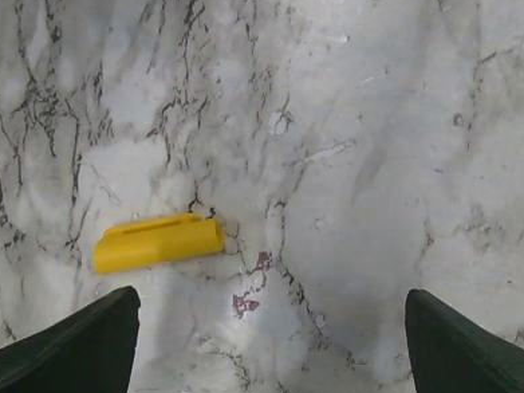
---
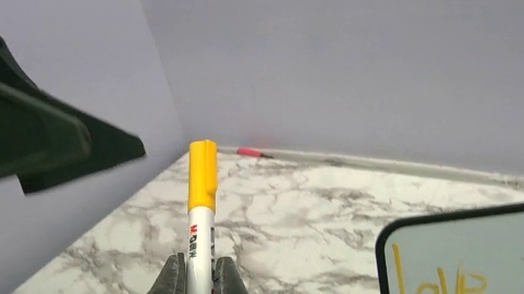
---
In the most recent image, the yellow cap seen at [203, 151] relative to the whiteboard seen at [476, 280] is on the left.
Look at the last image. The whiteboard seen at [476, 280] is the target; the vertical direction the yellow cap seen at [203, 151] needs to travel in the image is down.
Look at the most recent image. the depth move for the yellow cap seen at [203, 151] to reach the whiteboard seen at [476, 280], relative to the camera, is farther
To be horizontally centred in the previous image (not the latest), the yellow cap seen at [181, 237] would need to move right.
